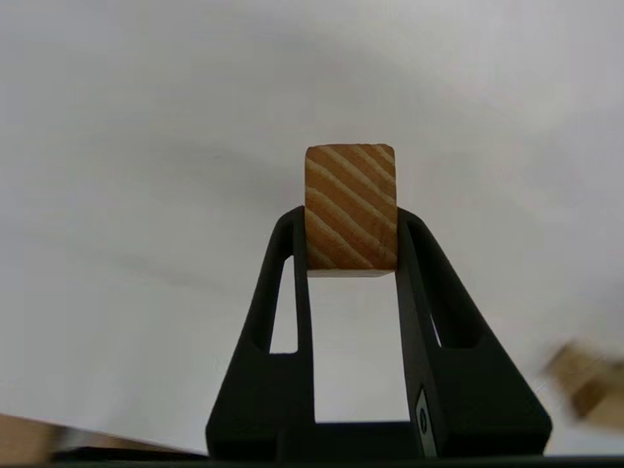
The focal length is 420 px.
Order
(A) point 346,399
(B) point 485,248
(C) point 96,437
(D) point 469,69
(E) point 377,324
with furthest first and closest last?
1. (C) point 96,437
2. (A) point 346,399
3. (E) point 377,324
4. (B) point 485,248
5. (D) point 469,69

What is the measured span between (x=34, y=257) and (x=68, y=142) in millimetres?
78

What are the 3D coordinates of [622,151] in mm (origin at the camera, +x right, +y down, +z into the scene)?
(160, -43, 212)

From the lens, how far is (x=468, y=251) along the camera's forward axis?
9.53 inches

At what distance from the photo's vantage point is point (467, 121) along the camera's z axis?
0.204 meters

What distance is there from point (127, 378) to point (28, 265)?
10.2 cm

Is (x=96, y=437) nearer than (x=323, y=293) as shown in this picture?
No

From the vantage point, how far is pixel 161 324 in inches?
10.54

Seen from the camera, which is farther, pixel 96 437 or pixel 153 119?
pixel 96 437

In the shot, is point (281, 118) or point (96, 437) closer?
point (281, 118)

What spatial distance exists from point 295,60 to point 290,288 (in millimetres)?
128

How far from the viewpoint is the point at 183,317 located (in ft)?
0.868

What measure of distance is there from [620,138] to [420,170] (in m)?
0.102

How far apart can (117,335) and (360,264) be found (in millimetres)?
221

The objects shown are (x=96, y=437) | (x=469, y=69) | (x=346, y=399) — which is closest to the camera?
(x=469, y=69)

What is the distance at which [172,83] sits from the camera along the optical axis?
0.194m

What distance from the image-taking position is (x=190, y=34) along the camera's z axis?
0.605 ft

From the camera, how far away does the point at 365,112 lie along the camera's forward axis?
20.2 cm

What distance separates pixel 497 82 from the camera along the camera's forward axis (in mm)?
195

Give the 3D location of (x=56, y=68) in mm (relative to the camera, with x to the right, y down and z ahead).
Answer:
(-115, -75, 191)

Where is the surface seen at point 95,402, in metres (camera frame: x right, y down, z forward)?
(-0.157, 0.123, 0.305)

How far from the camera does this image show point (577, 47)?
187 millimetres

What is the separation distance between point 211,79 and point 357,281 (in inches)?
5.38
